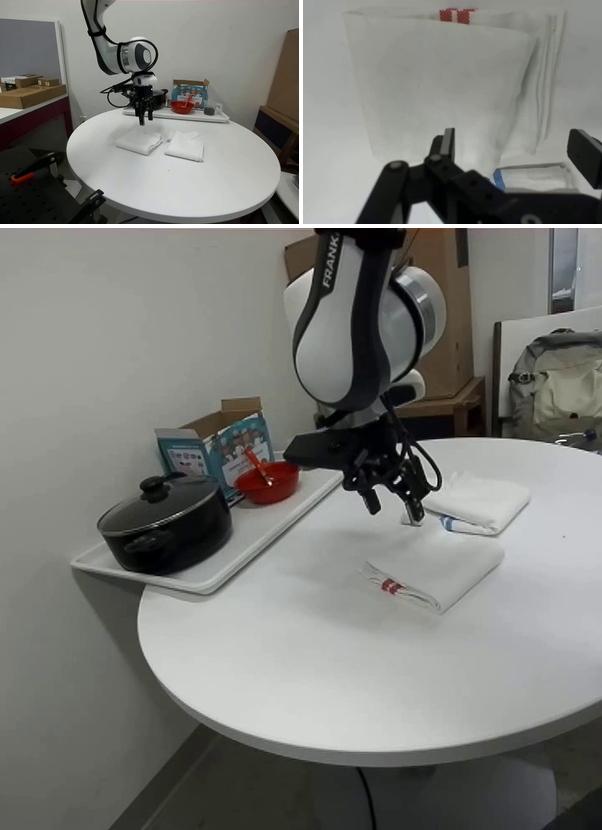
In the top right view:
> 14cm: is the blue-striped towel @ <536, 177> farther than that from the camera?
Yes.
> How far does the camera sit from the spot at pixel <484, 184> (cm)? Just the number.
9.1
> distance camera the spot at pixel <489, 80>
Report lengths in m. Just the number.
0.216
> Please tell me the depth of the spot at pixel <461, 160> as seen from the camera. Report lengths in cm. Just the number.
27.1
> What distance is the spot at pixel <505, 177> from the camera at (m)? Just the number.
0.266
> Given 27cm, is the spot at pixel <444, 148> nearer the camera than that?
Yes.
